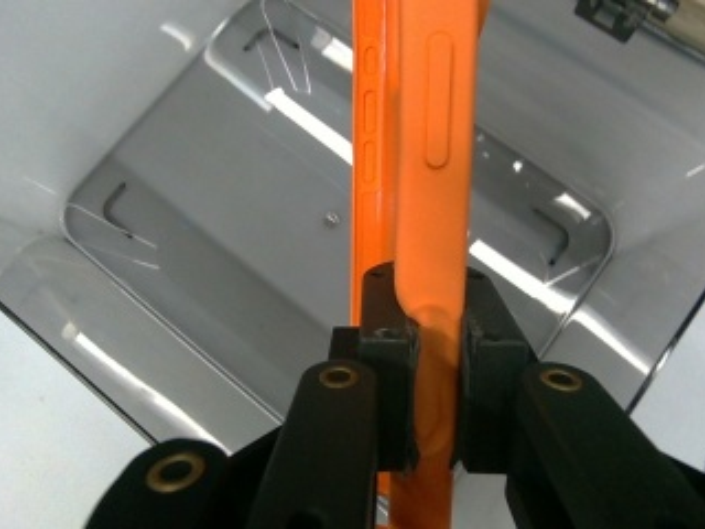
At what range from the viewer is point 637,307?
210 mm

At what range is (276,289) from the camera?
0.732ft

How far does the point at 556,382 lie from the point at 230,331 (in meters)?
0.17

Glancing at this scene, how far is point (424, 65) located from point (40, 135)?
251 millimetres

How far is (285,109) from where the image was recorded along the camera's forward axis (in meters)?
0.24

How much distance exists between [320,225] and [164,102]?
0.10 m

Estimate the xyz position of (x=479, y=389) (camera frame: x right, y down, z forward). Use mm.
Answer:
(20, 19, 73)

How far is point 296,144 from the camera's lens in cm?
23.7

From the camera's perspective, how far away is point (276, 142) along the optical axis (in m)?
0.24

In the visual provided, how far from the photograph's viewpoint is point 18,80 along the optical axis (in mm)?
259

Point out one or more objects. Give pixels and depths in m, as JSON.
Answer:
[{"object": "open bin", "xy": [181, 241], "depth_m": 0.231}]

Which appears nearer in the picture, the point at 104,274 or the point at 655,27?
the point at 655,27

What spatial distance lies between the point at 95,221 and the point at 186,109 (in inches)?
2.79

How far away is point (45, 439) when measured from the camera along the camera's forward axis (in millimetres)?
219

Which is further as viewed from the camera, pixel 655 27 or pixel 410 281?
pixel 655 27

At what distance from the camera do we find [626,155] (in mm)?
223

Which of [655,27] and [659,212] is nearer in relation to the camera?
[655,27]

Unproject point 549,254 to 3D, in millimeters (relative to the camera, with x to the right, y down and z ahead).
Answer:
(91, -5, 216)
